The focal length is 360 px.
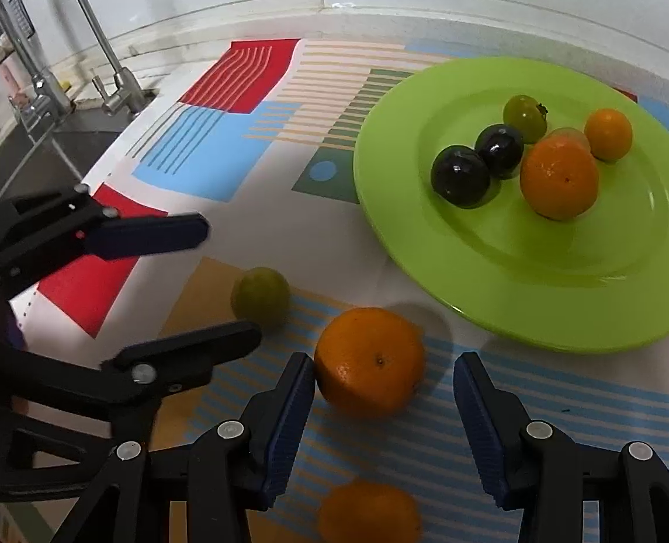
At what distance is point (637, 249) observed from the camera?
0.133 m

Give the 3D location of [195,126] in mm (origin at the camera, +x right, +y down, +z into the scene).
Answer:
(-115, -114, 258)

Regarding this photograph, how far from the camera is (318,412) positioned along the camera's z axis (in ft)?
0.458

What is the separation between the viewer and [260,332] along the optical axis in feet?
0.427

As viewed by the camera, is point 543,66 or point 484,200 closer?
point 484,200

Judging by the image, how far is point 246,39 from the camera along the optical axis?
0.303m

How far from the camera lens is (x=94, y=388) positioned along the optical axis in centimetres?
8.5

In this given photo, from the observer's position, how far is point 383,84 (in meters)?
0.238

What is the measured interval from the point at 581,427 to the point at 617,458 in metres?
0.068

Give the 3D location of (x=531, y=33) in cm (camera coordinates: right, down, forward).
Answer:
(13.7, -17.5, 19.0)

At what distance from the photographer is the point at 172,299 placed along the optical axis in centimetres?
18.4

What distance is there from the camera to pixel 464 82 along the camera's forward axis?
20.4cm

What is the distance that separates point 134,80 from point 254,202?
27.6 cm

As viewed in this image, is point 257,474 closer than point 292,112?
Yes

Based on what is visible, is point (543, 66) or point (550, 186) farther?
point (543, 66)

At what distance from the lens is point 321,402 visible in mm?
141

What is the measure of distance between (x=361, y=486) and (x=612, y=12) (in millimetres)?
320

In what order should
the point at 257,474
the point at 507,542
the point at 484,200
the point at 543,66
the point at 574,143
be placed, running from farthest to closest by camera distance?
the point at 543,66 > the point at 484,200 > the point at 574,143 > the point at 507,542 > the point at 257,474

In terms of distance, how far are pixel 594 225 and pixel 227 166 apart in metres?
0.224

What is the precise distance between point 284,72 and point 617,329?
0.300 meters

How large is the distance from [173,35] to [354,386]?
435mm

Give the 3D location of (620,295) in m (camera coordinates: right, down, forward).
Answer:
(0.125, 0.011, 0.121)

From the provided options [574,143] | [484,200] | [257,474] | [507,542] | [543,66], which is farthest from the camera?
[543,66]
